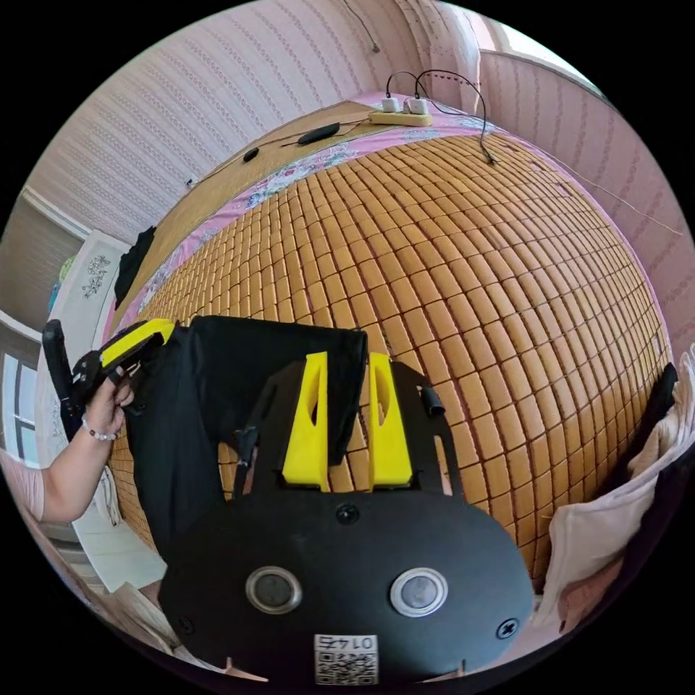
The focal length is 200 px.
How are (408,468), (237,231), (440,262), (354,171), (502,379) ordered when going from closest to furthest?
1. (408,468)
2. (502,379)
3. (440,262)
4. (354,171)
5. (237,231)

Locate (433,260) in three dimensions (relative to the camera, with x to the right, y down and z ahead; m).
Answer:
(0.101, -0.111, 0.215)

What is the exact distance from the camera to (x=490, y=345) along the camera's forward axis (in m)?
0.177

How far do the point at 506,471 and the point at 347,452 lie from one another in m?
0.161

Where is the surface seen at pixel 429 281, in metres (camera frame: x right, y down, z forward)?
(0.092, -0.082, 0.210)

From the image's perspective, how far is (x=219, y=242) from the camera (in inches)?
15.65

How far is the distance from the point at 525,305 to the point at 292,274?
30.6cm

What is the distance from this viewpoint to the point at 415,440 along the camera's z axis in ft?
0.222

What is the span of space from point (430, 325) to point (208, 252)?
0.544m

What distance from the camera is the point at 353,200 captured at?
11.18 inches

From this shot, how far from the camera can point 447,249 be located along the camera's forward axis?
21.2 centimetres

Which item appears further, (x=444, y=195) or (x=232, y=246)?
(x=232, y=246)

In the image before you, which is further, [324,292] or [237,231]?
[237,231]

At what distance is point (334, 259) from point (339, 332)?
10.9 cm

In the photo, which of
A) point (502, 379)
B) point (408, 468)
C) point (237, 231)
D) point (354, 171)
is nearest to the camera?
point (408, 468)

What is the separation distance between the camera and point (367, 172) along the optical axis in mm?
300

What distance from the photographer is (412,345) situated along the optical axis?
20.1 centimetres

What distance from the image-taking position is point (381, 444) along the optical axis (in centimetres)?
6.7

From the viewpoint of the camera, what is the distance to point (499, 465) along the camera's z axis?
0.464 ft

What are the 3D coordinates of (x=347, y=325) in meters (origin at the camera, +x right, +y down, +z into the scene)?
(-0.001, -0.032, 0.229)

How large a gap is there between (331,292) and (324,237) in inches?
4.20

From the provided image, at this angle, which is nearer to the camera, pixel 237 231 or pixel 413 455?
pixel 413 455

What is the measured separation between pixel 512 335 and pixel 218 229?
0.680m
